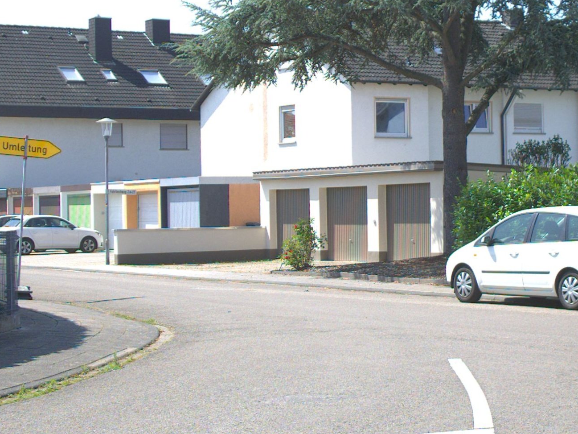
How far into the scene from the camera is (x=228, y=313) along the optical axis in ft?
76.4

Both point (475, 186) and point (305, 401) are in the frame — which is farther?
point (475, 186)

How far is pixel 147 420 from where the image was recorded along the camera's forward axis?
11.4 metres

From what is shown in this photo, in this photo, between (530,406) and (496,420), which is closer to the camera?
(496,420)

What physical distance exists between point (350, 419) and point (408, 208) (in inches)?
1221

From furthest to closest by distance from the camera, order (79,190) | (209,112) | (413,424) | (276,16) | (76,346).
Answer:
(209,112), (79,190), (276,16), (76,346), (413,424)

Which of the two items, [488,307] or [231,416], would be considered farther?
[488,307]

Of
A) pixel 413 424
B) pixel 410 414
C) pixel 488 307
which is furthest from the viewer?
pixel 488 307

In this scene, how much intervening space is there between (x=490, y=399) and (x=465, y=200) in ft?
78.1

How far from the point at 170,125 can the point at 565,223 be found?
5013cm

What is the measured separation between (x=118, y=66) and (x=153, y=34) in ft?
16.2

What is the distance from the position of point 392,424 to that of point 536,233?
565 inches

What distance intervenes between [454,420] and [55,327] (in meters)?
10.2

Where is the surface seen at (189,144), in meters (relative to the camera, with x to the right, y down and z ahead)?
(-4.81, -3.46, 73.89)

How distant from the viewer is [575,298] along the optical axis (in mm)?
23287

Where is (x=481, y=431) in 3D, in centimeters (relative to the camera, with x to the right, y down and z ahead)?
(126, 140, 1001)

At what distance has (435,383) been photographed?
42.8ft

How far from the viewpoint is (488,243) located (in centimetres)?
2546

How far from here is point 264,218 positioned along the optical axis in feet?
170

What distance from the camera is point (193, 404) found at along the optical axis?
12.3 metres

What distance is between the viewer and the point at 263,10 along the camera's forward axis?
34287 mm

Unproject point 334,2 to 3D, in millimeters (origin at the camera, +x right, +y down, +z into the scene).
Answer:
(1023, -4781, 34304)

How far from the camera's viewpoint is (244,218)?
2028 inches
